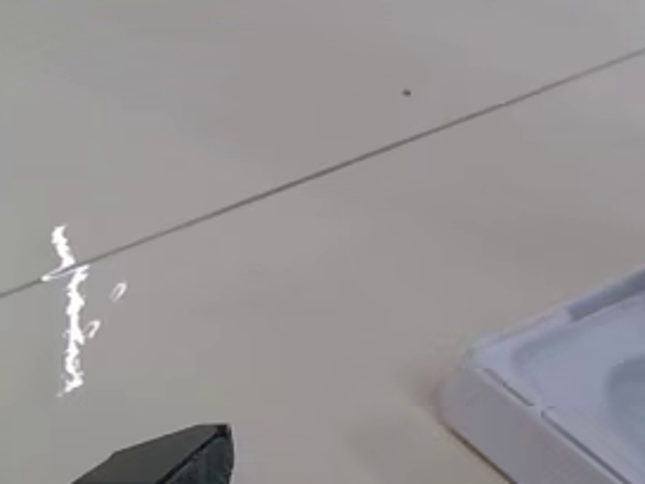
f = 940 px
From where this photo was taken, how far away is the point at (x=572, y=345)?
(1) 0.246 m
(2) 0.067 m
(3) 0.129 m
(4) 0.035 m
1
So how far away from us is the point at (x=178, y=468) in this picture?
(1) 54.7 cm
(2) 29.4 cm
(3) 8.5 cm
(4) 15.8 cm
3
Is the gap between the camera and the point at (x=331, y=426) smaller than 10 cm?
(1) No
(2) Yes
1
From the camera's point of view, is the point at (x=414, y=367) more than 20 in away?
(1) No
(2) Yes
1
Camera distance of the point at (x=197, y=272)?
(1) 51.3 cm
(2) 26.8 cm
2
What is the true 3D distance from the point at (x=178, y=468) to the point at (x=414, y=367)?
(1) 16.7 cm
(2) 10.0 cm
1
